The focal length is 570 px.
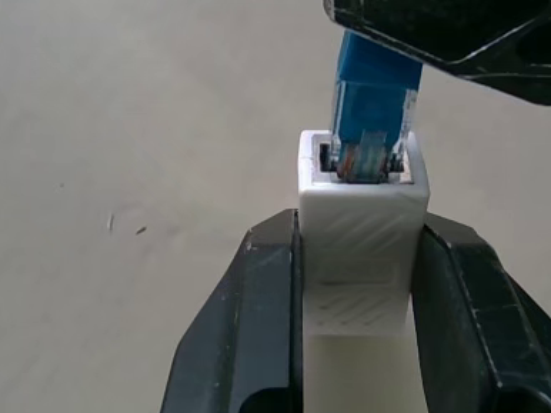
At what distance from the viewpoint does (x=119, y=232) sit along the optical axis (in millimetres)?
107

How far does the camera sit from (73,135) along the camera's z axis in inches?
4.38

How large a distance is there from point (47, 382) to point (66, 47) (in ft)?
0.216

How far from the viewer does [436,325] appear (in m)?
0.079

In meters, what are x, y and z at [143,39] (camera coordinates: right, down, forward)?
(-0.029, -0.037, 0.124)

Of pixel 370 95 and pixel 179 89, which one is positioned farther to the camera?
pixel 179 89

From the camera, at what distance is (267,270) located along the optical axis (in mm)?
77

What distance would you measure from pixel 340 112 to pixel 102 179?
0.053 metres

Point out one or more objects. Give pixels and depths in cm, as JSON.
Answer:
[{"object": "white coupler", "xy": [361, 242], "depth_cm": 9.0}]

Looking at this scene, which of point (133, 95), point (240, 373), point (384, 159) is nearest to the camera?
point (240, 373)

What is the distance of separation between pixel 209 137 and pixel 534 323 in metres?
0.076

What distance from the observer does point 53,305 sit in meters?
0.099

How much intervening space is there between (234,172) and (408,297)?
0.044 meters

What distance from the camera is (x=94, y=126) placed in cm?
11.3

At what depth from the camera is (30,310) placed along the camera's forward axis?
0.321 ft

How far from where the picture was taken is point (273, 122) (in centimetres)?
12.7

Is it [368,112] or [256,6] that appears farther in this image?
[256,6]

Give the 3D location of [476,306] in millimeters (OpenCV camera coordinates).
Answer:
(25, 12, 68)
